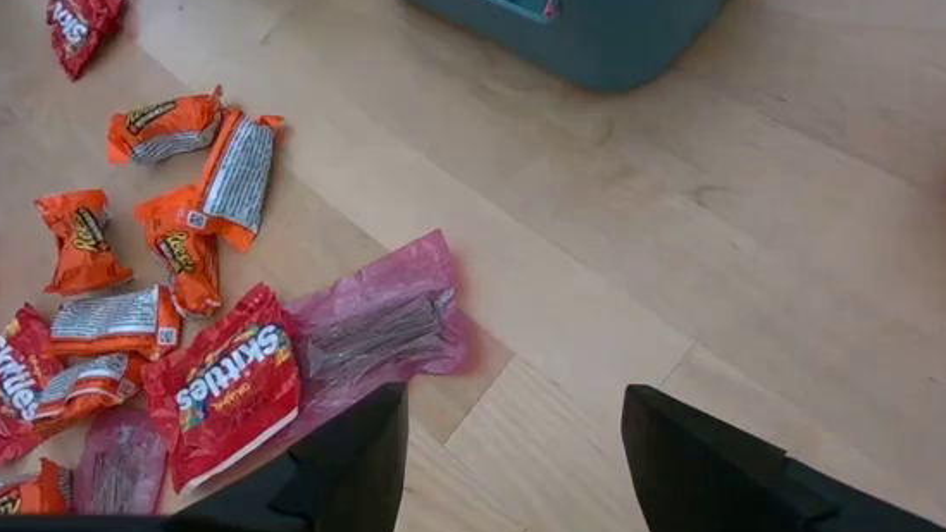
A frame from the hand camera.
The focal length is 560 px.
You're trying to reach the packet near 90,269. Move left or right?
left

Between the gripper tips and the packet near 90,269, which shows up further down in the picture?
the gripper tips

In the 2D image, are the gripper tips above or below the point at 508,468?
above

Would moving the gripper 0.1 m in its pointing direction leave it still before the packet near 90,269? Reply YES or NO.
YES

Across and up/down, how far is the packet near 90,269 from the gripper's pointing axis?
left: 0.210 m, then down: 0.030 m

